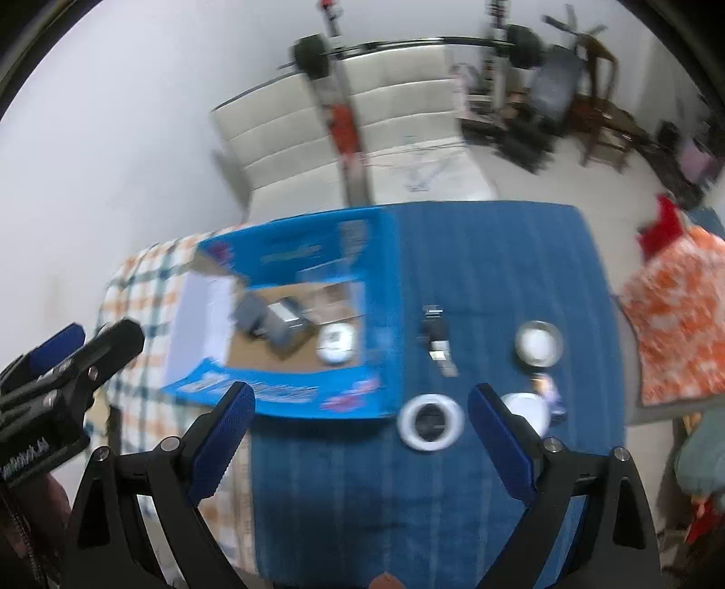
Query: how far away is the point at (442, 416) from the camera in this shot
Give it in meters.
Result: Roughly 0.33 m
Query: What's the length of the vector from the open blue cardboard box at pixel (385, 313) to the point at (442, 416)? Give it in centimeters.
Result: Roughly 15 cm
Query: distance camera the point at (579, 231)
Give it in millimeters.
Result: Roughly 382 mm
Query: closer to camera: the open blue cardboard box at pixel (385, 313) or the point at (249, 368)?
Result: The open blue cardboard box at pixel (385, 313)
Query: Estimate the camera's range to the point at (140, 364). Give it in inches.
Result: Roughly 20 in
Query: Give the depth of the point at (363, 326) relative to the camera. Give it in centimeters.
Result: Roughly 41 cm
